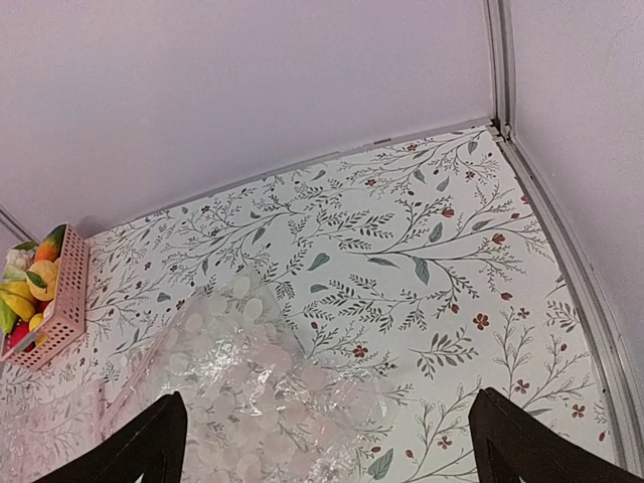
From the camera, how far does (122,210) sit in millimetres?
683

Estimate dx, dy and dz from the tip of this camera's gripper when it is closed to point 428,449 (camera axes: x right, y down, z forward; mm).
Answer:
(92, 134, 163)

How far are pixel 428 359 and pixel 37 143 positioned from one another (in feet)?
2.628

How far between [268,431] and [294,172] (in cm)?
40.0

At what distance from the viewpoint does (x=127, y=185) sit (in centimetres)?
62.8

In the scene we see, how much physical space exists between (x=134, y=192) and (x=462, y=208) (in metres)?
0.622

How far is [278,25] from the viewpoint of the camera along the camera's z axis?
1.354 ft

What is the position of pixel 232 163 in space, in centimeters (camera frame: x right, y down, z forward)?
(-16.4, -13.9, 59.8)

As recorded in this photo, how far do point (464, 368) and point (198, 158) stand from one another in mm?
539

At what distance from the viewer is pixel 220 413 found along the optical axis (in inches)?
13.42

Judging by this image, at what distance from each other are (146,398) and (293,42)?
0.531m

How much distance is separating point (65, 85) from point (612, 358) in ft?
2.802

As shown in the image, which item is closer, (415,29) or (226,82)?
(415,29)

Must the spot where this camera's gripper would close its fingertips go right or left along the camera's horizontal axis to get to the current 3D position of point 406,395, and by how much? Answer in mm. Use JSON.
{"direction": "right", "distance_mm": 77}

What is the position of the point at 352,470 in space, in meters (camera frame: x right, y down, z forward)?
(0.027, 0.211, 0.265)

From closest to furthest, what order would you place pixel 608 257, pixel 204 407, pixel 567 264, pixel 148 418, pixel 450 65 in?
1. pixel 148 418
2. pixel 608 257
3. pixel 567 264
4. pixel 204 407
5. pixel 450 65

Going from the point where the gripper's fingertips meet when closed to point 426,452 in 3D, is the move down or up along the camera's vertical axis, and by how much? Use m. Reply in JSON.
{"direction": "down", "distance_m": 0.136}

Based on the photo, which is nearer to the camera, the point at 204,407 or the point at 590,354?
the point at 590,354

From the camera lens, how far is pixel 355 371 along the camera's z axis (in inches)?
12.57

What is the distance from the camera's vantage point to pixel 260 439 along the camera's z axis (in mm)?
309

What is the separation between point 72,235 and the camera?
625 mm

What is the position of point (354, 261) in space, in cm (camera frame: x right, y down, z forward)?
(3.8, 2.5, 41.4)

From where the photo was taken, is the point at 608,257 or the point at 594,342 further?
the point at 608,257

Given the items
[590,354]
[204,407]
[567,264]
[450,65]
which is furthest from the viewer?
[450,65]

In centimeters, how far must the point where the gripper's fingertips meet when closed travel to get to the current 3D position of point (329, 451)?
23.9

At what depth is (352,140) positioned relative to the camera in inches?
22.24

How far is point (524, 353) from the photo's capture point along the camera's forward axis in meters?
0.277
